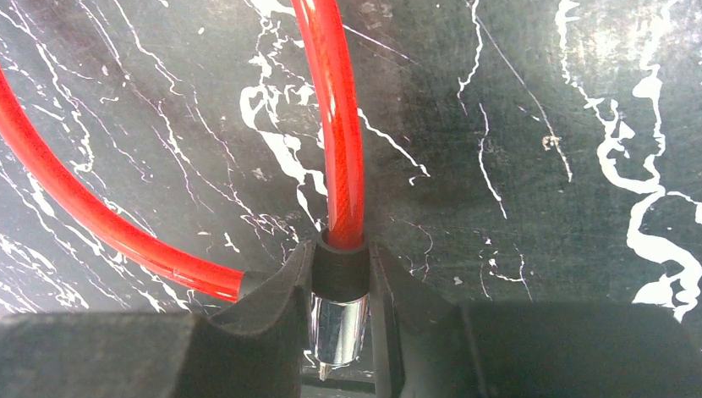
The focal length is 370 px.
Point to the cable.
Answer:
[335,115]

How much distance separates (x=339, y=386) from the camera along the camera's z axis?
0.30 metres

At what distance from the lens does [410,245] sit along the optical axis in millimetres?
187

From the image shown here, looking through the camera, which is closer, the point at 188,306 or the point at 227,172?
the point at 227,172

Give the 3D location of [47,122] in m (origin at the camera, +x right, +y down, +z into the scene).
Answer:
(-0.180, -0.046, 0.216)

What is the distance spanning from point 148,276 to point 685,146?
1.073 ft

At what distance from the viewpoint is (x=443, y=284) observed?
0.20m

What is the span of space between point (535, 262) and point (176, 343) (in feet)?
0.56

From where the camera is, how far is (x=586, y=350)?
0.118 ft

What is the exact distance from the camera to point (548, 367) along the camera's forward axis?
0.115ft

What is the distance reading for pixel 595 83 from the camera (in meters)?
0.12

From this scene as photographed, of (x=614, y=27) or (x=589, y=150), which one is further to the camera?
(x=589, y=150)

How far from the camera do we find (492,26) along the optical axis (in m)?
0.12

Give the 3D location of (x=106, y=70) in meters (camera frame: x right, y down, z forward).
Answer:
(-0.121, -0.064, 0.180)

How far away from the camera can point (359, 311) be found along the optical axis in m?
0.14

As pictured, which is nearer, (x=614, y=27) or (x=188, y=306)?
(x=614, y=27)

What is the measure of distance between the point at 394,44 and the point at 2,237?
389mm

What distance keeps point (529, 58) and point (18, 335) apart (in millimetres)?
142
